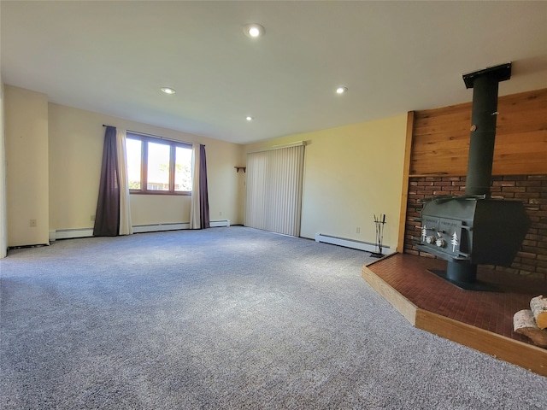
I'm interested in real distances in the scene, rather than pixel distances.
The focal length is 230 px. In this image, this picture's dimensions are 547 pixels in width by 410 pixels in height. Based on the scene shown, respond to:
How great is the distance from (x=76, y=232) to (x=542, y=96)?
7394 millimetres

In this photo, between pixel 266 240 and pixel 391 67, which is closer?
pixel 391 67

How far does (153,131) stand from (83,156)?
4.63 ft

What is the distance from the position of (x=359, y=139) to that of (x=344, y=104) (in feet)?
3.52

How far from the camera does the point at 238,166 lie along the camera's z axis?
6930mm

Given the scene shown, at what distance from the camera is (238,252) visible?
389 centimetres

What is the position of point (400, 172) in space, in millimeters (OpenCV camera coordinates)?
(2134, -553, 3916)

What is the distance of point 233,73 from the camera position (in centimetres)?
273

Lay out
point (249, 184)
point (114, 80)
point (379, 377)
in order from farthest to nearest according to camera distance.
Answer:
point (249, 184), point (114, 80), point (379, 377)

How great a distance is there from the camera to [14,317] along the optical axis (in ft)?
5.60

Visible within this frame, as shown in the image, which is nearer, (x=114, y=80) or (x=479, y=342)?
(x=479, y=342)

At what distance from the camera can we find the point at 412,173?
3787 millimetres

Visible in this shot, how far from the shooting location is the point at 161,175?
5480mm

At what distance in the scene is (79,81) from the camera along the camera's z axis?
10.3ft

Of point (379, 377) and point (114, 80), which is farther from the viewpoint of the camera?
point (114, 80)

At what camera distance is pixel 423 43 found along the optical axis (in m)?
2.08

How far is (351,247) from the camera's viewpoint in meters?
4.54

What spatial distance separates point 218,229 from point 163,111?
3113mm

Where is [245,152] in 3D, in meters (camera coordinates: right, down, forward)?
(-0.82, -1.56, 6.91)

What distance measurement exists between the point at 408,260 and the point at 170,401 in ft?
10.8

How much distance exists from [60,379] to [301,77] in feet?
10.5

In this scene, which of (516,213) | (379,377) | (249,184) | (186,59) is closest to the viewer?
(379,377)

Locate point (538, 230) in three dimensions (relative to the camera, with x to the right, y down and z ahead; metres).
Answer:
(3.17, 0.30, 2.78)
